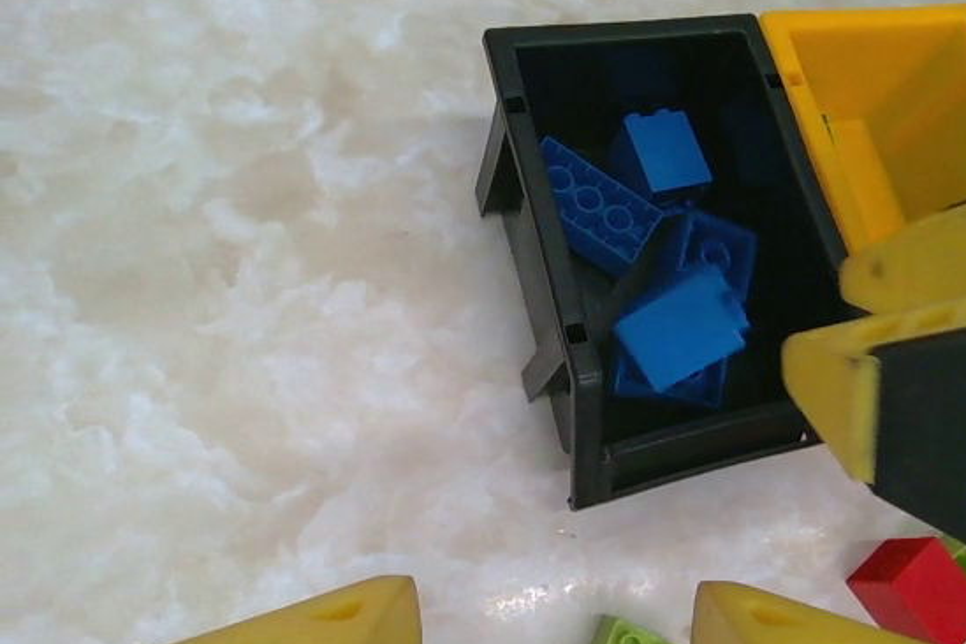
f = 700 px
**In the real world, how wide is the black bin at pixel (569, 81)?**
12.8 cm

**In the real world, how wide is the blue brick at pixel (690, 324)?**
4.4 cm

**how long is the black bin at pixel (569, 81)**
18.2 cm

